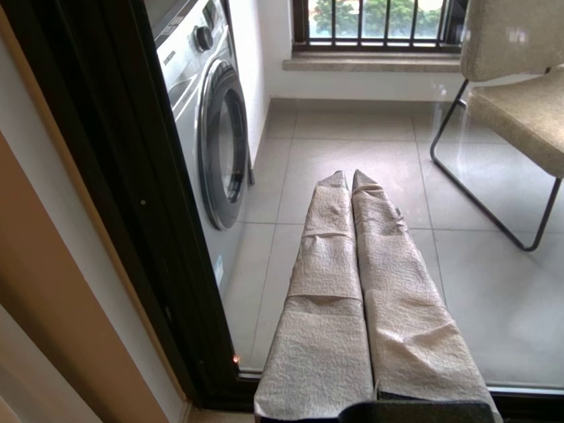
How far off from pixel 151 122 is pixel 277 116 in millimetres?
1527

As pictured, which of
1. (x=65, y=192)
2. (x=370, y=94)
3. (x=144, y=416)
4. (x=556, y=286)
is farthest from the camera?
(x=370, y=94)

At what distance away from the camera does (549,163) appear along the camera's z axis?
1.237 metres

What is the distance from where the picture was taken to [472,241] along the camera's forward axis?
1.502 metres

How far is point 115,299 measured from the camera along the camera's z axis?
2.437ft

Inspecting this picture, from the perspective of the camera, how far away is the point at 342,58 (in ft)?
6.569

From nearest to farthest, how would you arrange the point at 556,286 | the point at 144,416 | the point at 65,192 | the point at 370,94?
the point at 65,192 < the point at 144,416 < the point at 556,286 < the point at 370,94

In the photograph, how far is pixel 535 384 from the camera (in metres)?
1.117

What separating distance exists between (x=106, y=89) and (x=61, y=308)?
353 mm

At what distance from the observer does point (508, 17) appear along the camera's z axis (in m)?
1.438

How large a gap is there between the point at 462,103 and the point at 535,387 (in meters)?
1.073

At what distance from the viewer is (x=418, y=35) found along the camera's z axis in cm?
199.6

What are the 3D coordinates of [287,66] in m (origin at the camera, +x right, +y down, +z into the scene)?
(0.028, -0.665, 2.034)

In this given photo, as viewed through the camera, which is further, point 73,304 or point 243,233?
point 243,233

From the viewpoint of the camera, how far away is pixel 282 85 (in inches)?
82.62

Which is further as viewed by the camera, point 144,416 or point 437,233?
point 437,233

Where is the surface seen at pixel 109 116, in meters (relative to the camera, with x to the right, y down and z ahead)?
(-0.235, -0.130, 0.620)

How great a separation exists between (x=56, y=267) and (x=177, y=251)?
0.662 ft

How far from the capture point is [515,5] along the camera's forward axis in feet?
4.676

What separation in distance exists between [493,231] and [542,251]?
0.171 m

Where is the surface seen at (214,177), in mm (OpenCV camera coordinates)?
(-164, -80, 1085)

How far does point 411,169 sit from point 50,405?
4.823 feet

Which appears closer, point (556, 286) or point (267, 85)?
point (556, 286)
